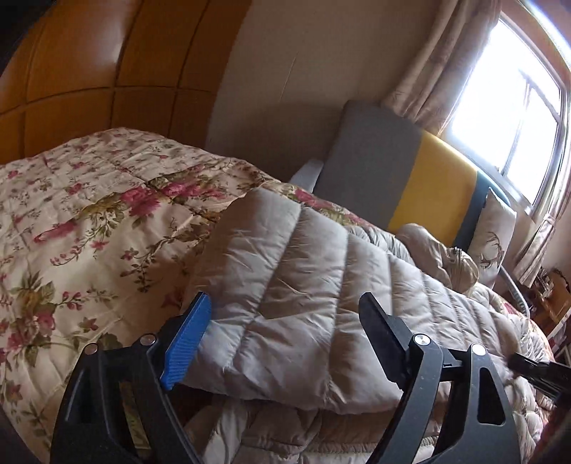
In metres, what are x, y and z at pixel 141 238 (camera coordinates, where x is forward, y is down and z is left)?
(0.188, 0.000, 0.146)

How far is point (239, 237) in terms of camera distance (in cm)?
13.8

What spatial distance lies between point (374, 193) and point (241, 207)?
869 millimetres

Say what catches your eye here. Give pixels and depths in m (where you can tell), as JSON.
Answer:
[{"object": "pale grey-beige quilted puffer jacket", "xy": [303, 278], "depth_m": 0.126}, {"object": "wooden panelled headboard", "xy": [89, 53]}, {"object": "floral quilt", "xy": [89, 213]}, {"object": "bright window", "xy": [517, 106]}]

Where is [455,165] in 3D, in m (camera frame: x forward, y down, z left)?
(0.784, -0.348, -0.810)

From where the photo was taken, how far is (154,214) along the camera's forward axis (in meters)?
0.225

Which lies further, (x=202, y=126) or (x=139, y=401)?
(x=202, y=126)

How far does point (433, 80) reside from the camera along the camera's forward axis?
0.716 metres

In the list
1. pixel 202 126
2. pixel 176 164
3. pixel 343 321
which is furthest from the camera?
pixel 202 126

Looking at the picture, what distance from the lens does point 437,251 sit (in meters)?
0.258

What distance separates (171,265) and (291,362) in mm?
139

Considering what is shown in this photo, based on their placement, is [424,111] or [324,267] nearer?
[324,267]

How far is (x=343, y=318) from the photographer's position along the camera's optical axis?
4.47 inches

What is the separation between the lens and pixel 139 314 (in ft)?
0.421

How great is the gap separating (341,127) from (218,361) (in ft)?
3.228

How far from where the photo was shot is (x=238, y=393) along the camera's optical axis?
3.32 inches

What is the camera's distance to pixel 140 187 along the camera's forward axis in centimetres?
25.7

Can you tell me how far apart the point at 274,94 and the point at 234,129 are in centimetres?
33.3
